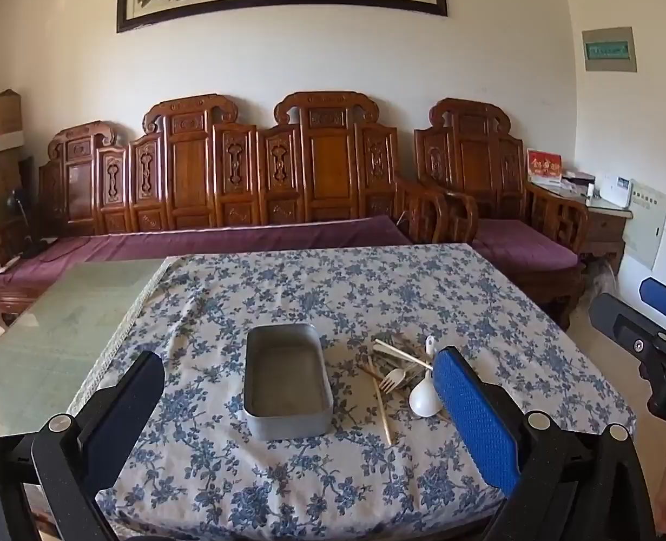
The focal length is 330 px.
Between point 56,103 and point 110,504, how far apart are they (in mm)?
2131

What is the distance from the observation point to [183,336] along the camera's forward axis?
0.614m

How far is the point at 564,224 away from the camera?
1.374 metres

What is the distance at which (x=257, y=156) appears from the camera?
5.035 ft

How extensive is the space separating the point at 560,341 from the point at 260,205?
54.86 inches

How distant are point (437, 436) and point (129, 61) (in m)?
2.032

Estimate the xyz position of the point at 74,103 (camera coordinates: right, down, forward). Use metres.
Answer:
(-1.471, -0.972, 1.306)

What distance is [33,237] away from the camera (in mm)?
1304

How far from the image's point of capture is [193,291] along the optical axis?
784mm

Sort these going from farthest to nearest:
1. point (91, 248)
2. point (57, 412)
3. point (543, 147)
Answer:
point (543, 147)
point (91, 248)
point (57, 412)

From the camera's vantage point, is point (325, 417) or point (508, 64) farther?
point (508, 64)

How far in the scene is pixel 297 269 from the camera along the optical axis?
2.945ft

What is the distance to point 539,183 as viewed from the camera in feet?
5.529

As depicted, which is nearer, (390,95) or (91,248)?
(91,248)

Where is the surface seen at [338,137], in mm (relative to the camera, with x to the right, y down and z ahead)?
(36, -658, 1555)

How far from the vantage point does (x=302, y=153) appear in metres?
1.555

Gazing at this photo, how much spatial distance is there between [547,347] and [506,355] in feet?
0.366

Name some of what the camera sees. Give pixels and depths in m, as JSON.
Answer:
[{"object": "grey metal tray", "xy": [288, 380], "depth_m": 0.529}, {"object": "carved wooden sofa", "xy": [245, 183], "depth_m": 1.558}, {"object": "tablecloth", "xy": [353, 290], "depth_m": 0.807}]
